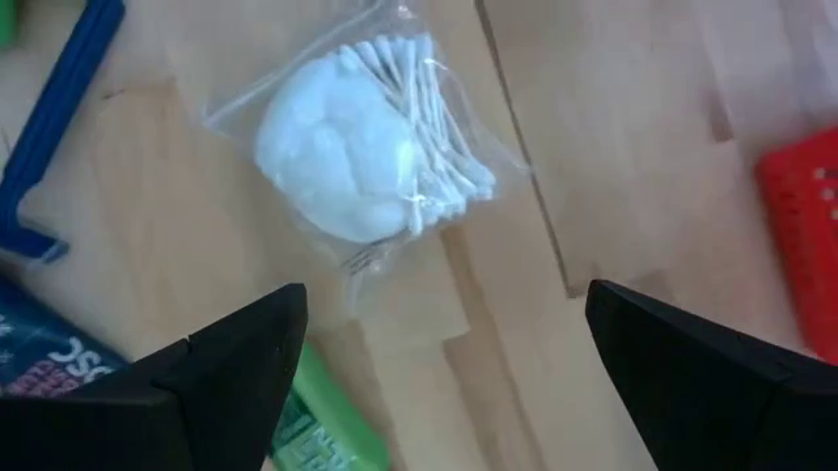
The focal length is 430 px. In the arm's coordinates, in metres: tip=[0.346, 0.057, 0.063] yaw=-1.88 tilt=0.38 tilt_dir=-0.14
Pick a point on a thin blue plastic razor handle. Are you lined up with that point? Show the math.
Thin blue plastic razor handle: pixel (24, 241)
Where the gripper would land: (453, 280)
Offset right in the image ≈ -0.174 m
Offset up in the image ≈ 0.016 m
Image right, in the arm's axes = (cos(yaw), sin(yaw)) = (cos(-1.88), sin(-1.88)) = (-0.304, -0.953)
Image up, in the arm's axes = (-sin(yaw), cos(yaw)) = (0.953, -0.304)
Move = offset right * image right + offset up * image up = -0.174 * (-0.304, -0.953) + 0.016 * (0.953, -0.304) = (0.068, 0.161) m
New position = tip + move = (0.346, 0.057) + (0.068, 0.161) = (0.414, 0.218) m
Distance to move = sqrt(0.068^2 + 0.161^2) = 0.175 m
Lined up (within 0.02 m)? 0.175 >= 0.02, so no
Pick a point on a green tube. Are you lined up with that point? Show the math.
Green tube: pixel (324, 437)
Where the gripper would land: (453, 280)
Offset right in the image ≈ -0.047 m
Offset up in the image ≈ -0.055 m
Image right, in the arm's axes = (cos(yaw), sin(yaw)) = (cos(-1.88), sin(-1.88)) = (-0.304, -0.953)
Image up, in the arm's axes = (-sin(yaw), cos(yaw)) = (0.953, -0.304)
Move = offset right * image right + offset up * image up = -0.047 * (-0.304, -0.953) + (-0.055) * (0.953, -0.304) = (-0.038, 0.062) m
New position = tip + move = (0.346, 0.057) + (-0.038, 0.062) = (0.308, 0.119) m
Distance to move = sqrt((-0.038)^2 + 0.062^2) = 0.073 m
Lined up (within 0.02 m)? 0.073 >= 0.02, so no
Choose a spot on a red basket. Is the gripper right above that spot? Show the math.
Red basket: pixel (795, 170)
Where the gripper would land: (453, 280)
Offset right in the image ≈ 0.125 m
Offset up in the image ≈ 0.043 m
Image right, in the arm's axes = (cos(yaw), sin(yaw)) = (cos(-1.88), sin(-1.88)) = (-0.304, -0.953)
Image up, in the arm's axes = (-sin(yaw), cos(yaw)) = (0.953, -0.304)
Move = offset right * image right + offset up * image up = 0.125 * (-0.304, -0.953) + 0.043 * (0.953, -0.304) = (0.003, -0.132) m
New position = tip + move = (0.346, 0.057) + (0.003, -0.132) = (0.349, -0.075) m
Distance to move = sqrt(0.003^2 + (-0.132)^2) = 0.132 m
Lined up (within 0.02 m)? 0.132 >= 0.02, so no
